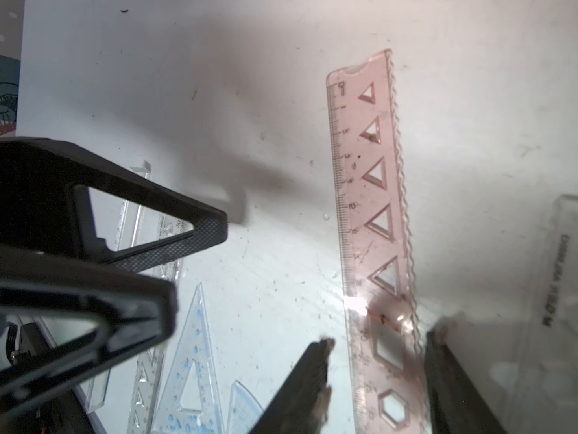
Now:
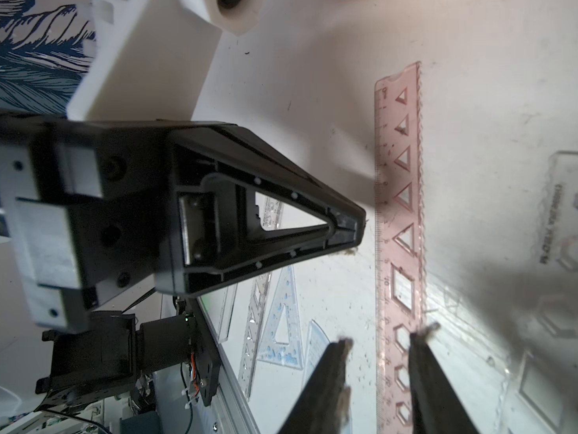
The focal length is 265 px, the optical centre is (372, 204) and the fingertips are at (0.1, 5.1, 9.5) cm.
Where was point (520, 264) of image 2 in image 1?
[517, 325]
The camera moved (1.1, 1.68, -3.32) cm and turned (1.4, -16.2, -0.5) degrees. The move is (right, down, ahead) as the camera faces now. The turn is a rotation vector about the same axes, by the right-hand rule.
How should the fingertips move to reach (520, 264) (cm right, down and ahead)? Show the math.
Match in image 1: (517, 325)
Lens distortion: small
With the camera's turn undone = (517, 325) rotated by (-1.4, 16.2, 0.5) degrees = (638, 365)
Shift in x = 638 - 520 = 118 px
Pixels from centre = 638 - 372 = 266 px
Depth = (focal length · move right - pixels from centre · move ahead) / shift = (265 · 1.1 - 266 · (-3.32)) / 118 = (291.5 - (-883.12)) / 118 = 1174.62 / 118 = 10.0 cm
Right of the camera ≈ 5.6 cm
Down from the camera ≈ 2.1 cm
From the fingertips = (right, down, depth) - fingertips = (5.6, 2.1, 10.0) - (0.1, 5.1, 9.5) = (5.5, -3.0, 0.5) cm
Would the fingertips close on that exact spot? no
